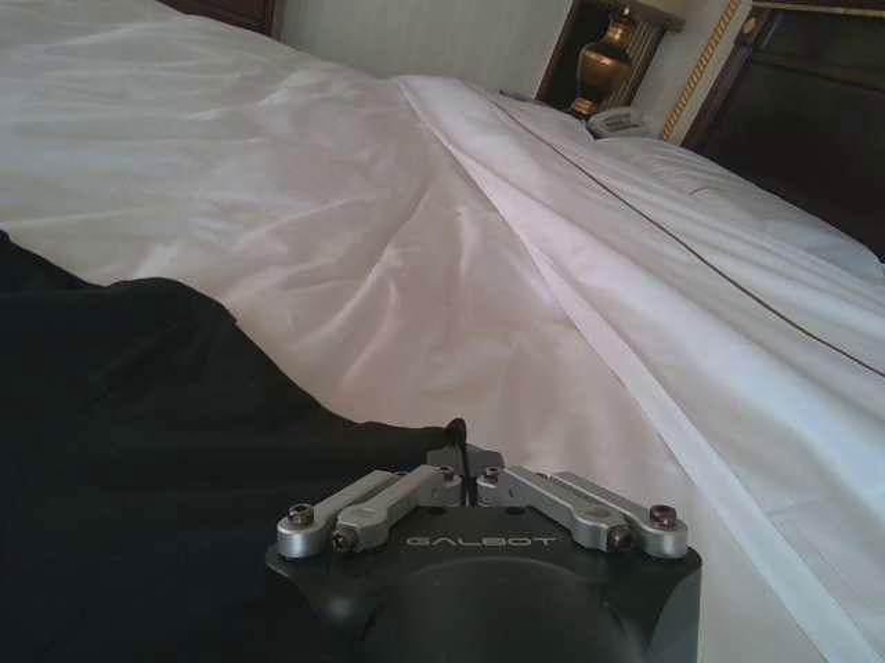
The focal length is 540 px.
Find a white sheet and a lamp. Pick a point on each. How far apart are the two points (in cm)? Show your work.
White sheet: pixel (425, 283), depth ≈ 48.7 cm
Lamp: pixel (603, 61), depth ≈ 205.5 cm
Gap across the image ≈ 119.4 cm
Depth gap = 205.5 - 48.7 = 156.8 cm
Total distance = sqrt(gap across the image^2 + depth gap^2) = sqrt(119.4^2 + 156.8^2) = 197.1 cm
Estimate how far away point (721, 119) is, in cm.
169.4
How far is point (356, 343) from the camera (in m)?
0.36
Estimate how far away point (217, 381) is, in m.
0.29
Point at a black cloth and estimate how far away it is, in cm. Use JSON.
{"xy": [161, 445], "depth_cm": 24.7}
